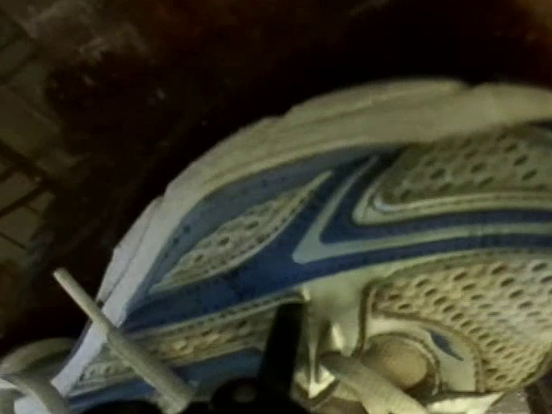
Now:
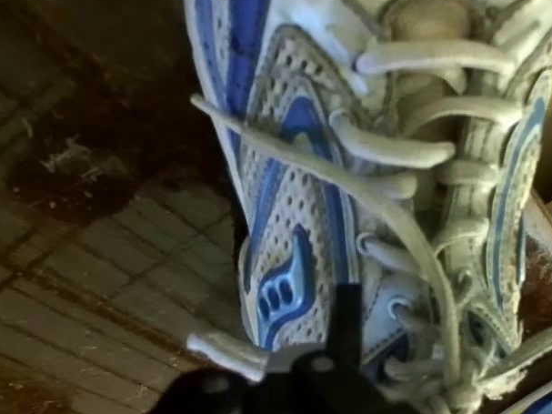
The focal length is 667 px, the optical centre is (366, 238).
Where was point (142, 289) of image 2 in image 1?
hidden
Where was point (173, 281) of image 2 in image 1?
hidden
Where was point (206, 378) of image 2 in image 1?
on the gripper
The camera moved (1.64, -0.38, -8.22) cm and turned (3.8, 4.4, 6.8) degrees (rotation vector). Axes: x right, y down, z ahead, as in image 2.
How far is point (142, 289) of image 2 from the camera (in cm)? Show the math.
Same point in image 1: hidden, so can't triangulate
Estimated depth ≈ 27.7 cm
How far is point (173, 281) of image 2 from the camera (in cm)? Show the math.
Same point in image 1: hidden, so can't triangulate
Estimated depth ≈ 27.8 cm
